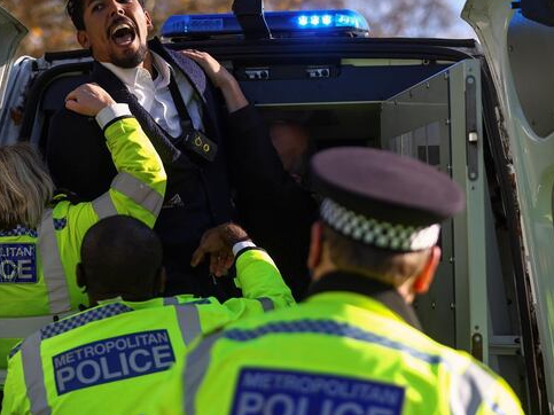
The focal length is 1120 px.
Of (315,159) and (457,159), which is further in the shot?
(457,159)

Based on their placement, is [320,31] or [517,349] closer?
[517,349]

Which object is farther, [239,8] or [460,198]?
[239,8]

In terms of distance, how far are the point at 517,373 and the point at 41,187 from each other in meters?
1.63

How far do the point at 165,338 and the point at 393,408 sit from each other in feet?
3.28

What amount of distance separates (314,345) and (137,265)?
111 cm

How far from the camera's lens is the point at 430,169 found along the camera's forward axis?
6.79 ft

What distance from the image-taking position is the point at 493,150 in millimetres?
3802

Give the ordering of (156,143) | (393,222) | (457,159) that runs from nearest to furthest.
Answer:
(393,222) → (457,159) → (156,143)

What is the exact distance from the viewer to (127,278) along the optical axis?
288 cm

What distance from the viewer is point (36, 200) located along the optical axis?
3.63 meters

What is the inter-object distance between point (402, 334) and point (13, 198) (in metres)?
2.01

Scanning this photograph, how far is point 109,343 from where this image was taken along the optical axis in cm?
268

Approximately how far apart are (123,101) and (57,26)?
13.5m

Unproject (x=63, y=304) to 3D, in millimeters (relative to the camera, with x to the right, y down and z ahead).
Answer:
(-680, 309, 3564)

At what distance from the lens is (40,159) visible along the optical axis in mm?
3821

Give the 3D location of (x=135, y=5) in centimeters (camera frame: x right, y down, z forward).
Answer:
(-53, -77, 423)

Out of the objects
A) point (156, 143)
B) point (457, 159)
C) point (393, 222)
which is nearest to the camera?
point (393, 222)

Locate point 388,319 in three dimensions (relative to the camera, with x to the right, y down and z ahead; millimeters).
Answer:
(188, 189, 1920)

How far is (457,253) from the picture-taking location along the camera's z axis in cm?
338

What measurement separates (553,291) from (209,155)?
4.41 ft

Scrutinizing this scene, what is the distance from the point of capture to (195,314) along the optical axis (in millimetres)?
2769

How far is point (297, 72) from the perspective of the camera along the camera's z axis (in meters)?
4.35
